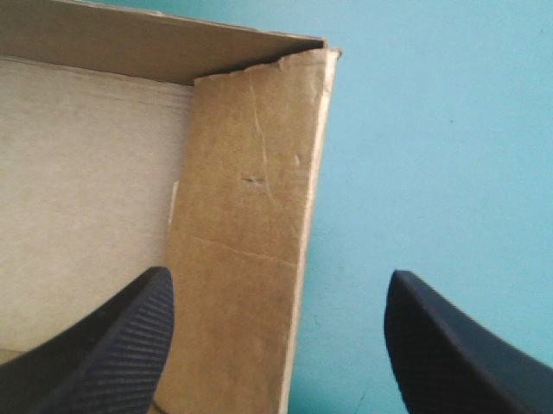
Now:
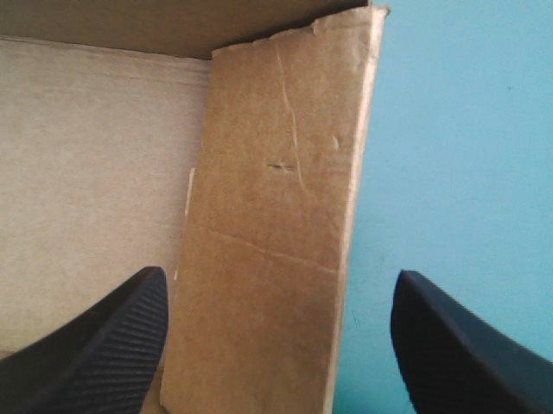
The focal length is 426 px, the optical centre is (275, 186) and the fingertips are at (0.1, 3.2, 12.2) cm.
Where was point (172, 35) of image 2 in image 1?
[155, 63]
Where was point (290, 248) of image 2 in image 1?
[259, 248]
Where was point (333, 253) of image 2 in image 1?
[294, 250]
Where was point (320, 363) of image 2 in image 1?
[281, 339]
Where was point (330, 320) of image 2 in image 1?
[290, 303]
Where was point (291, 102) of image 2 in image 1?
[261, 125]
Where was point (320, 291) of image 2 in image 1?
[283, 281]
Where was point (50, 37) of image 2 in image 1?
[39, 58]
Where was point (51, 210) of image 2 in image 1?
[38, 218]
